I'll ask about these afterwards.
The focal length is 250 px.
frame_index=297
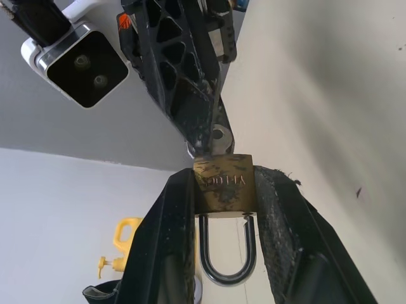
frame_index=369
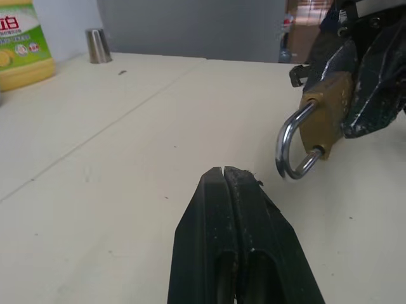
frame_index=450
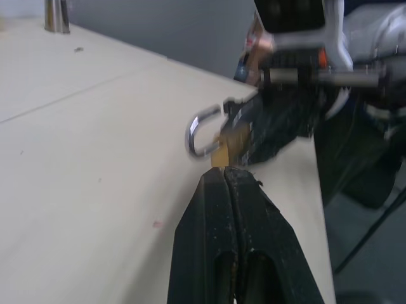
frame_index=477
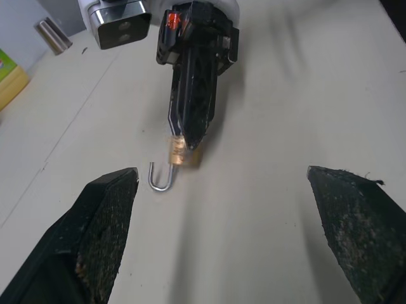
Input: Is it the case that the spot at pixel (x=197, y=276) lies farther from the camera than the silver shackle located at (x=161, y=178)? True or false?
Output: False.
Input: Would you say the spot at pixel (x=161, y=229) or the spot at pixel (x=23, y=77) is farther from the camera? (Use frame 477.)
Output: the spot at pixel (x=23, y=77)
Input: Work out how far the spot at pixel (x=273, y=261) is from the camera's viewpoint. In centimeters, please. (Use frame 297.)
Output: The camera is 7.2 centimetres from the spot at pixel (x=273, y=261).
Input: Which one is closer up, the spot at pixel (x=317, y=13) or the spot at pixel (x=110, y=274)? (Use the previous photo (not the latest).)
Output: Closer: the spot at pixel (x=317, y=13)
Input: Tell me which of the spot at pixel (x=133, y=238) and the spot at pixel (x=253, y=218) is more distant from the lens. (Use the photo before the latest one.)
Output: That's the spot at pixel (x=133, y=238).
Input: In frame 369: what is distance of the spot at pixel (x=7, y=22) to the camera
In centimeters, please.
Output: Maybe 46.1 centimetres.
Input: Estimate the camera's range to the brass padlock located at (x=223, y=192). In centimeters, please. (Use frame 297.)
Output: I'd estimate 9.2 centimetres.
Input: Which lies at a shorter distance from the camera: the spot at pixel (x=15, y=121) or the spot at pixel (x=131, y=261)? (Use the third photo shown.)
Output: The spot at pixel (x=131, y=261) is closer.
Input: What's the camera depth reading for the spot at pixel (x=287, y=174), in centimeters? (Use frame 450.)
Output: Estimated at 32.4 centimetres.
